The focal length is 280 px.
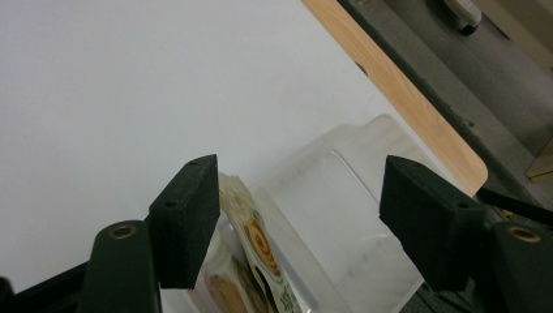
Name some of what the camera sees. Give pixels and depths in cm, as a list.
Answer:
- packet [252, 261]: 12.9 cm
- tub [346, 228]: 31.3 cm

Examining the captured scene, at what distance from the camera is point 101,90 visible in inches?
12.07

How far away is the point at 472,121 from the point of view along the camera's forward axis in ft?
4.314

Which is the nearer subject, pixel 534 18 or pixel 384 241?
pixel 384 241

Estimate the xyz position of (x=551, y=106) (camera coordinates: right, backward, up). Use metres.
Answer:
(1.460, -1.498, 0.265)

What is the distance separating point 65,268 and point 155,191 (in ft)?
0.311

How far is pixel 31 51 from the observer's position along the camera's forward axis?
1.000 ft

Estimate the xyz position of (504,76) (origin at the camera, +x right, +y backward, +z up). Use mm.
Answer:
(1220, -1504, 427)

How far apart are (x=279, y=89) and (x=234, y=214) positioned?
0.254 meters

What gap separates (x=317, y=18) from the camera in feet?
1.517

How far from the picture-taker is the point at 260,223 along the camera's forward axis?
0.524 ft

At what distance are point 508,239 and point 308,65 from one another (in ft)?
1.189

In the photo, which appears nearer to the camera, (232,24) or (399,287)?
(399,287)

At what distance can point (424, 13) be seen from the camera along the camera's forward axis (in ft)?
5.080

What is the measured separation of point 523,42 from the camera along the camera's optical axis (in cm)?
106.1

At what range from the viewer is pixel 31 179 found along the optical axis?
25.8 centimetres

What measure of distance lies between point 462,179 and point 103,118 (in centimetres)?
47.1

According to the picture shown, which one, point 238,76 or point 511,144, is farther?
point 511,144
